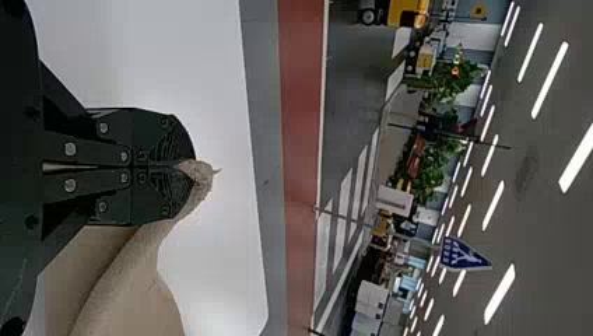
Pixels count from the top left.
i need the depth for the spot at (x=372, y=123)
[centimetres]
597.0 centimetres
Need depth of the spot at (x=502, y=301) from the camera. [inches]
171.2 inches
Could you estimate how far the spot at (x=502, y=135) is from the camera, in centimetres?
721.0 centimetres
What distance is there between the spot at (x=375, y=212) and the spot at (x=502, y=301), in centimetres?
475.1 centimetres
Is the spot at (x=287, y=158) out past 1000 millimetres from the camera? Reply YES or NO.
YES
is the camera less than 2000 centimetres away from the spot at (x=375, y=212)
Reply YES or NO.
YES
